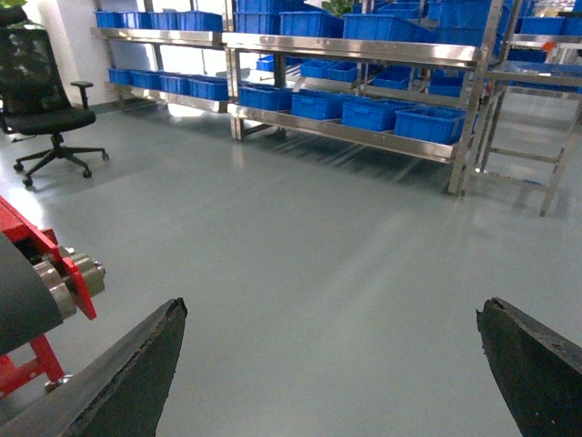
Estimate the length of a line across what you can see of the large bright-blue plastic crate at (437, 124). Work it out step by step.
True size: about 42.2 cm
Edge pixels: (396, 120), (462, 127)
Size in the image = sqrt((462 - 396)^2 + (127 - 120)^2) = 66 px
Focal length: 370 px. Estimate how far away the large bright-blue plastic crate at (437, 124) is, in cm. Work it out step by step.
Depth = focal length * true size / size in the image = 370 * 42.2 / 66 = 236.6 cm
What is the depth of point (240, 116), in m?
3.116
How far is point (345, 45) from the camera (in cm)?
236.0
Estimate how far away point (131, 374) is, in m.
0.072
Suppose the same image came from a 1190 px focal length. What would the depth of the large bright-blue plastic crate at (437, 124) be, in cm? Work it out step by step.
Depth = focal length * true size / size in the image = 1190 * 42.2 / 66 = 760.9 cm
